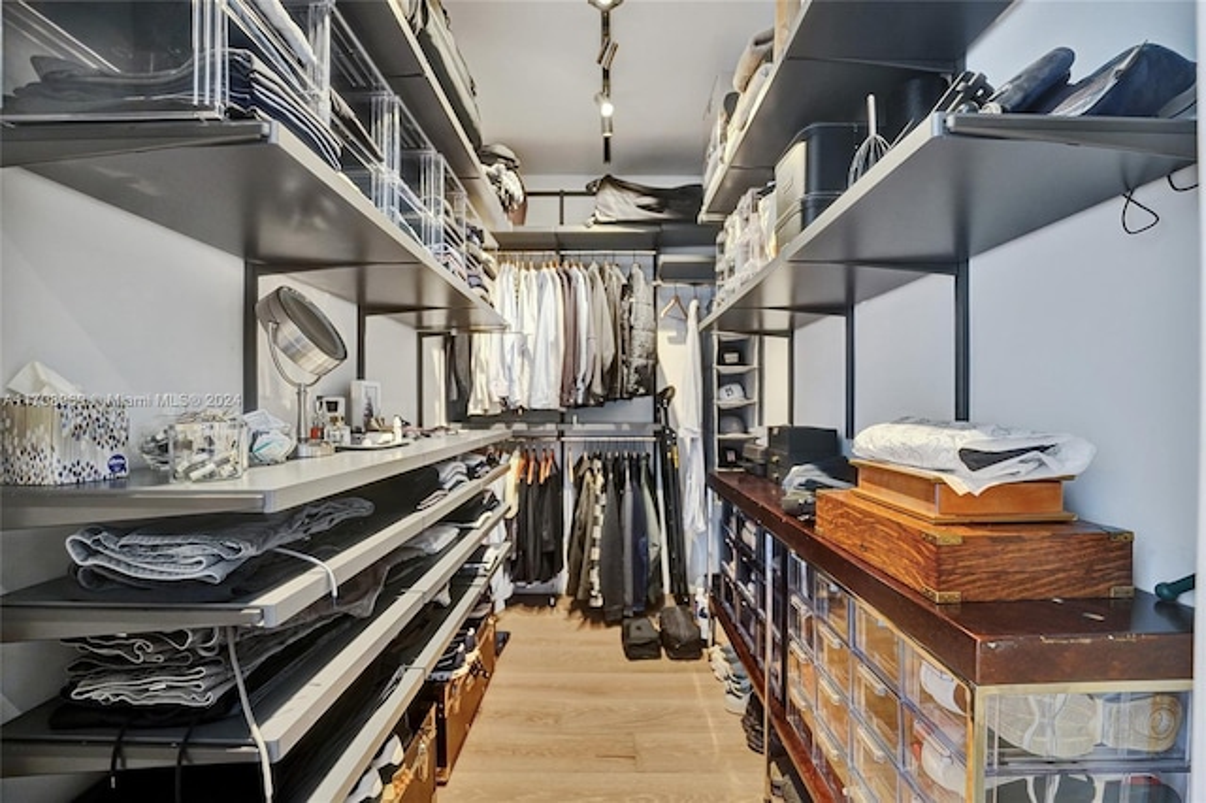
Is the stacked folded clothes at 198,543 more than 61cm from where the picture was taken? yes
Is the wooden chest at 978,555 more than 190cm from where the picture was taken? no
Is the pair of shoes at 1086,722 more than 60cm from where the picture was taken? yes
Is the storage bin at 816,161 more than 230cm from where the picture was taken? no
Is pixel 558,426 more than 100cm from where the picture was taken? yes
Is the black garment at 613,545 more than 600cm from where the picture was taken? no
